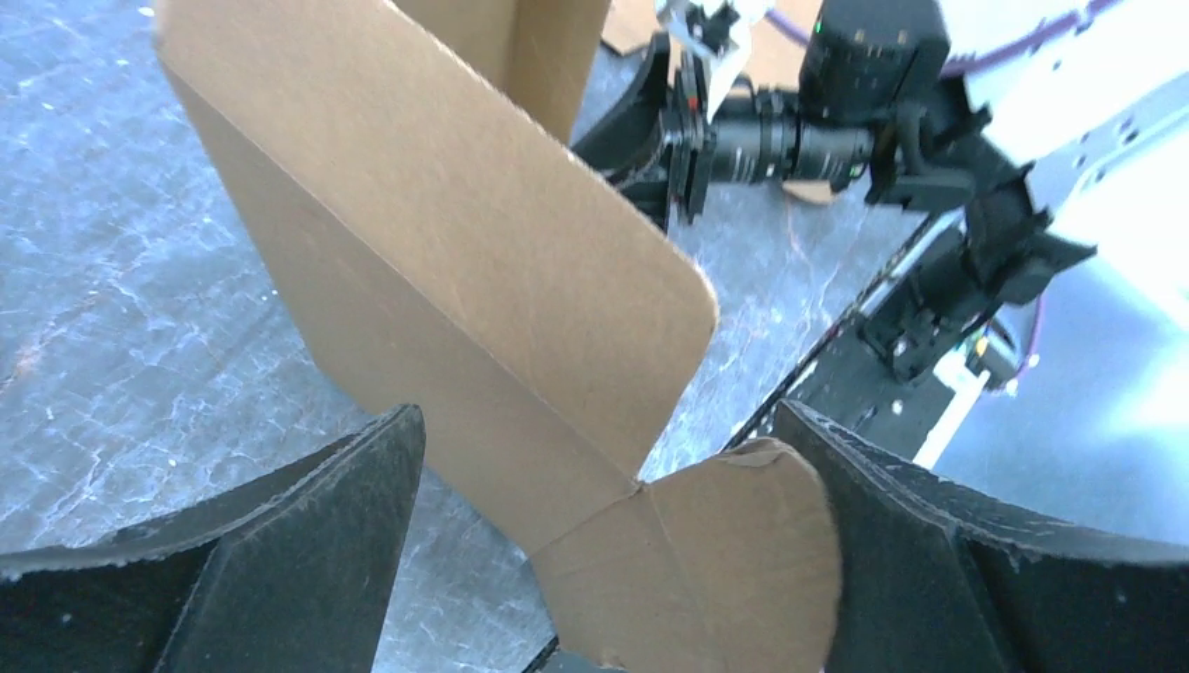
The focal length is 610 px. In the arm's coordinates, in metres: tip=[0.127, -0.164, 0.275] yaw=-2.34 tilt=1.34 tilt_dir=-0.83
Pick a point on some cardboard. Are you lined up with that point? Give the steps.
Cardboard: pixel (497, 304)
Where the gripper would land if it went straight down: (596, 414)
Gap right in the image ≈ -0.027 m
Gap up in the image ≈ 0.023 m
Image right, in the arm's axes = (cos(yaw), sin(yaw)) = (cos(-2.34), sin(-2.34)) = (-0.696, -0.718)
Image up, in the arm's axes = (-sin(yaw), cos(yaw)) = (0.718, -0.696)
Move = gap right · image right + gap up · image up = -0.027 · (-0.696, -0.718) + 0.023 · (0.718, -0.696) = (0.035, 0.003) m
Goal = tip + move = (0.127, -0.164) + (0.035, 0.003) = (0.162, -0.161) m
Length of the move = √(0.035² + 0.003²) = 0.035 m
Lined up (within 0.02 m)? 0.035 ≥ 0.02, so no
